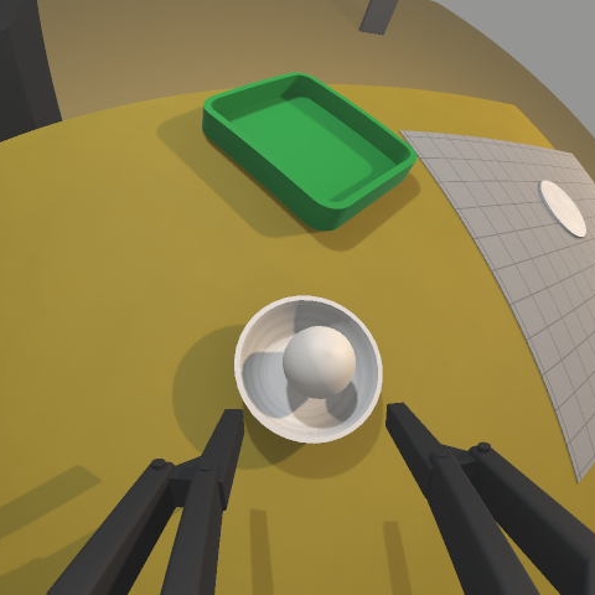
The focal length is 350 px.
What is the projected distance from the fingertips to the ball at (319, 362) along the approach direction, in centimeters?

Moving straight along its axis, the tool tip reaches the level of the ball at (319, 362) after 3 centimeters.

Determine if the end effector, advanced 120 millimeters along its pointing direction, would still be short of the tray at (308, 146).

Yes

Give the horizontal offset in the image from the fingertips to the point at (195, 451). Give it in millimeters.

The arm's lateral step to align the jaws with the point at (195, 451) is 63 millimeters to the left.

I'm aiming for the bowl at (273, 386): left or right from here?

The bowl at (273, 386) is positioned to the gripper's left.

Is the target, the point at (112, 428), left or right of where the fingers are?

Compared with the jaws, the point at (112, 428) is off to the left.

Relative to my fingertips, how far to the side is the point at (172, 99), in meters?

Relative to the jaws, the side-to-side position of the point at (172, 99) is 0.13 meters to the left.

